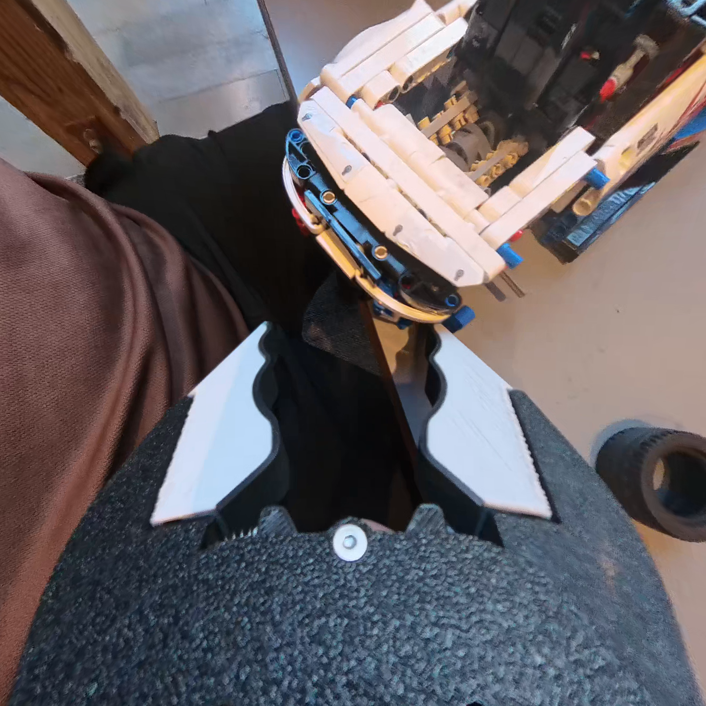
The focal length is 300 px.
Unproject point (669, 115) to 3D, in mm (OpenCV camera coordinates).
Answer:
(121, -91, 113)

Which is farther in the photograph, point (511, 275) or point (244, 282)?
point (244, 282)

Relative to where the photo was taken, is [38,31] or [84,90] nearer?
[38,31]

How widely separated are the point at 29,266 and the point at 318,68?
181mm

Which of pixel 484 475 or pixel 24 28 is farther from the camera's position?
pixel 24 28

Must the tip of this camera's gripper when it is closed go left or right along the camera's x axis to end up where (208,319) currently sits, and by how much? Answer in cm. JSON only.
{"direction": "left", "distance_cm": 9.4}

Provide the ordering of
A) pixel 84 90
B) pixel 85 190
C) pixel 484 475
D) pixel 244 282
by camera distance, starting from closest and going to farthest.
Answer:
pixel 484 475 → pixel 85 190 → pixel 244 282 → pixel 84 90

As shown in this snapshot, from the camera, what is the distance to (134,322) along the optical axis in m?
0.15

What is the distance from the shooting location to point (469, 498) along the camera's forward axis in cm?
6.3

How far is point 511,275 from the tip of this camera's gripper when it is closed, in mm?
88

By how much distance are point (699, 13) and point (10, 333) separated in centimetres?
24.9

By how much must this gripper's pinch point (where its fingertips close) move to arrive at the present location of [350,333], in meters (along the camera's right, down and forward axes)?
(-0.001, 0.003, 0.019)

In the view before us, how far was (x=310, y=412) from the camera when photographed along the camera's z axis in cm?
23.0

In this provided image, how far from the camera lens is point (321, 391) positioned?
234 millimetres

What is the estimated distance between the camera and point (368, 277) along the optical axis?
0.12 meters

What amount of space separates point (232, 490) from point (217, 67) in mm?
1384

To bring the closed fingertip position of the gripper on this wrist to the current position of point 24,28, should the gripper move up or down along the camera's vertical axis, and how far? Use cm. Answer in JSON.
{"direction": "up", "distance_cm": 57.9}

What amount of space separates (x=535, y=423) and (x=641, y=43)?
0.411 feet

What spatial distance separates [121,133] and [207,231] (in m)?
0.82

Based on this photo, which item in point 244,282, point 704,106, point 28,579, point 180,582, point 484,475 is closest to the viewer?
point 180,582

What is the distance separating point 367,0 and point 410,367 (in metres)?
0.23

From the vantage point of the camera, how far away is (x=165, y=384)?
0.14m

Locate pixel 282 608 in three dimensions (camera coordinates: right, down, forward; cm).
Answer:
(-1.0, 3.8, 4.4)

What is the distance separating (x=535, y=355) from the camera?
0.15m

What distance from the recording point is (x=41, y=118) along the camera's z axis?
67.3cm

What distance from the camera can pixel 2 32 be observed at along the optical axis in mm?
535

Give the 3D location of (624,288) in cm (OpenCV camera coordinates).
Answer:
(14.2, -3.3, 15.5)
